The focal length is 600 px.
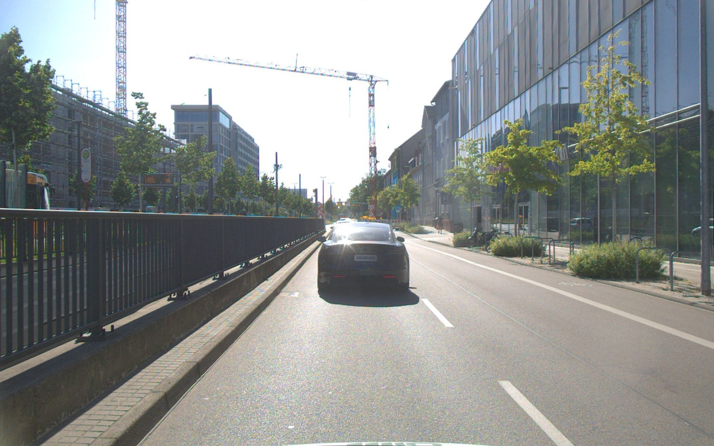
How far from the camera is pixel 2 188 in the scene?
17923 millimetres

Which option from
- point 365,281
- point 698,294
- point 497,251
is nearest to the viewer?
point 365,281

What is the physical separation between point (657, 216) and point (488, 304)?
45.5 feet

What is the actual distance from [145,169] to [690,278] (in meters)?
21.7

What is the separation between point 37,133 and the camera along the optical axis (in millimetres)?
16952

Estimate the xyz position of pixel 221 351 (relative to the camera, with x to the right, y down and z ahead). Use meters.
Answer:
(-1.52, 1.36, 6.44)

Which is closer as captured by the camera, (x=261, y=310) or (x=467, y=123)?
(x=261, y=310)

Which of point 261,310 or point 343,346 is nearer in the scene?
point 343,346

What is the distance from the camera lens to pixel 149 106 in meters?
26.7

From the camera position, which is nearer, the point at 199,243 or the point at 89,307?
the point at 89,307

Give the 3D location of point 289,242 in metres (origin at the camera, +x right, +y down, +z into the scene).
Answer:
(-2.60, 0.77, 21.31)

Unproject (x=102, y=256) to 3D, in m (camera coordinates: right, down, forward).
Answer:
(-2.11, 0.29, 4.87)

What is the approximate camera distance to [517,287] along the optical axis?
13.9 metres

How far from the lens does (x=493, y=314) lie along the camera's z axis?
10021 mm

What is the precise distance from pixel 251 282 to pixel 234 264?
75cm

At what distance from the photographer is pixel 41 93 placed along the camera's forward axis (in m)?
16.5

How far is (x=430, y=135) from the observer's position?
76237 millimetres

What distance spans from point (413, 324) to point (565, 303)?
156 inches

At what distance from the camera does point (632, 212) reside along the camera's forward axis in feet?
78.6

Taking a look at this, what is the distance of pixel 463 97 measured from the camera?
5777 centimetres

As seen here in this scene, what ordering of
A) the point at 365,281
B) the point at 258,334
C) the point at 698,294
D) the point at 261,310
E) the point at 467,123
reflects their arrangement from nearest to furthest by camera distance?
1. the point at 258,334
2. the point at 261,310
3. the point at 365,281
4. the point at 698,294
5. the point at 467,123

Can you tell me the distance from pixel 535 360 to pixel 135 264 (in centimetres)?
434

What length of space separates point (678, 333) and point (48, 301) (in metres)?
7.93
